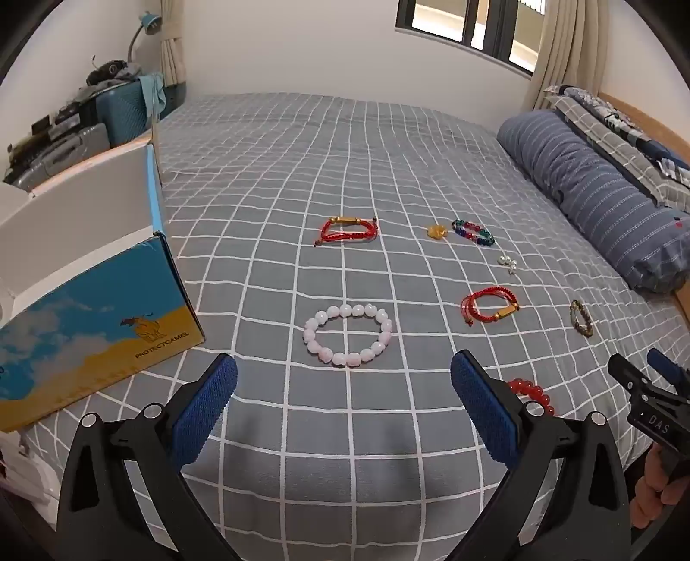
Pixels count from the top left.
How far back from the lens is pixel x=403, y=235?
13.6 inches
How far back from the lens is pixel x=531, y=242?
15.7 inches
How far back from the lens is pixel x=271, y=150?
22.1 inches
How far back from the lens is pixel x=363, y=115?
33.3 inches
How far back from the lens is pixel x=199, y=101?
34.0 inches
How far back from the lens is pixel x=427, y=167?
23.8 inches
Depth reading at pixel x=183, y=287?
6.3 inches
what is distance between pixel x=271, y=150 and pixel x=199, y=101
30.2 inches
